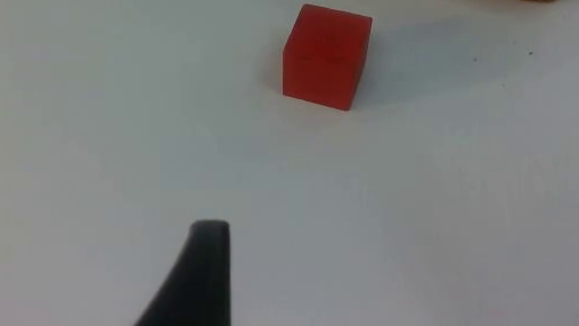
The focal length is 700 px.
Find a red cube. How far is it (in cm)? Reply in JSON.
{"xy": [324, 54], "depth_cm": 46.3}
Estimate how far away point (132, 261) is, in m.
0.429
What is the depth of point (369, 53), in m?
0.527
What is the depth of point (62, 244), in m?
0.439
